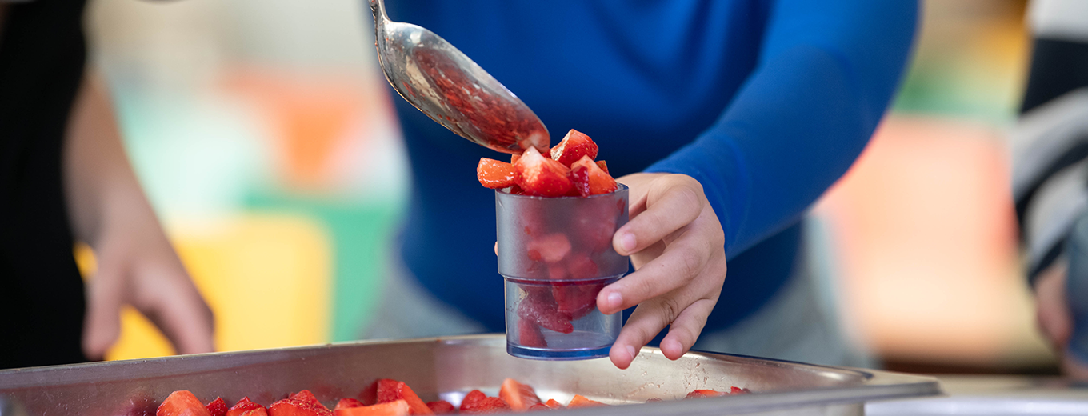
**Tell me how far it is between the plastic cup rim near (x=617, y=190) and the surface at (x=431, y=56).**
around 12.2 cm

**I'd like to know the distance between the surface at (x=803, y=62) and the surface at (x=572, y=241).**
around 36.1 cm

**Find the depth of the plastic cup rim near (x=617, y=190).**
around 56.2 cm

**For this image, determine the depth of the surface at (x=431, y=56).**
around 54.4 cm

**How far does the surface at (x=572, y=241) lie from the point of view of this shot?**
around 54.6 cm

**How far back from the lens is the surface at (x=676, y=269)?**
around 57.3 cm

